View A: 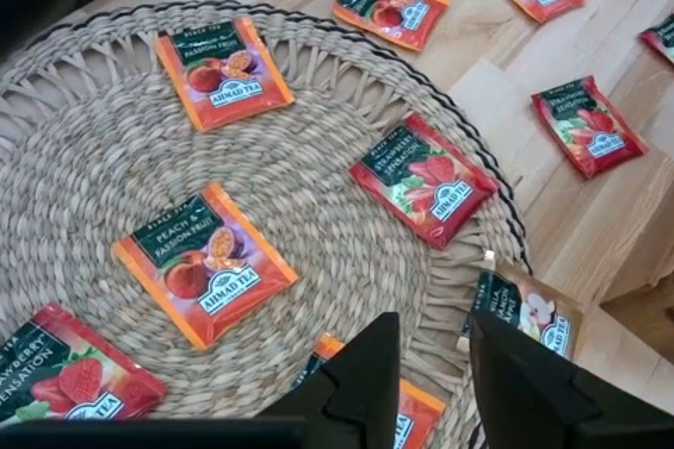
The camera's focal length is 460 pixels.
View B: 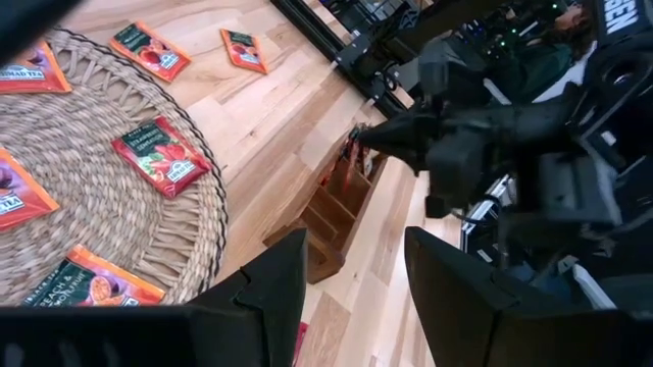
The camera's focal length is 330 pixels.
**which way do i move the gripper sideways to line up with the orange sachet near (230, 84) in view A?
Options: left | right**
left

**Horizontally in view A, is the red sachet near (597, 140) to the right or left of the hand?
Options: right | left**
right

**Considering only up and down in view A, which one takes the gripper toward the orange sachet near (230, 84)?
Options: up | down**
up

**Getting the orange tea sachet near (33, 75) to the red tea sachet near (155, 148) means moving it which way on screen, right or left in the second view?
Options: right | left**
right

